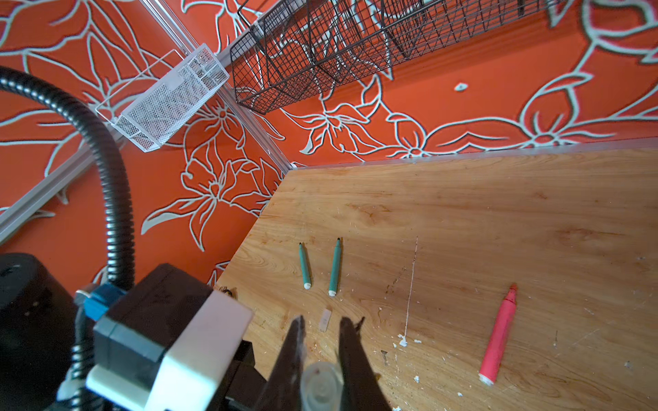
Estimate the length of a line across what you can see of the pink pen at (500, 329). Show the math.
True size ≈ 12.4 cm
Edge pixels: (485, 383), (513, 284)
Apparent size = √((513 − 485)² + (383 − 284)²) = 103 px
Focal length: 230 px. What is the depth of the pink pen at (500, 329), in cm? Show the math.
Distance from the camera = focal length × true size ÷ apparent size = 230 × 12.4 ÷ 103 = 27.7 cm
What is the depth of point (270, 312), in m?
0.514
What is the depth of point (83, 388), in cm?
9.2
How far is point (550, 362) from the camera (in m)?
0.258
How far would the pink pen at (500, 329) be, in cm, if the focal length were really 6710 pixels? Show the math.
Distance from the camera = focal length × true size ÷ apparent size = 6710 × 12.4 ÷ 103 = 807.8 cm
